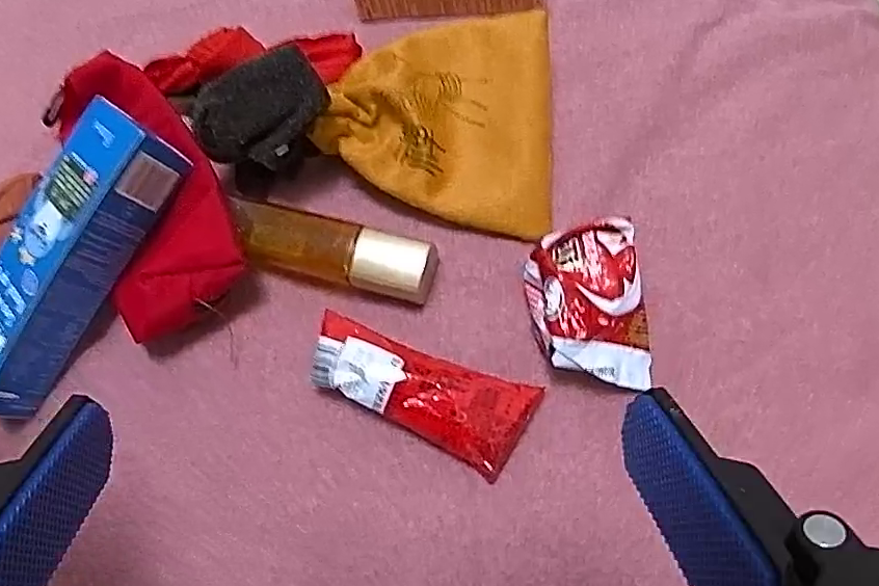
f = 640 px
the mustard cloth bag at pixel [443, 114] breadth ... 4.7 inches.
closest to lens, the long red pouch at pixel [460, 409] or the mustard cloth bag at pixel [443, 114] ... The long red pouch.
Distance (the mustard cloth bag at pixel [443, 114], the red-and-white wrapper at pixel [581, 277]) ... 4.4 inches.
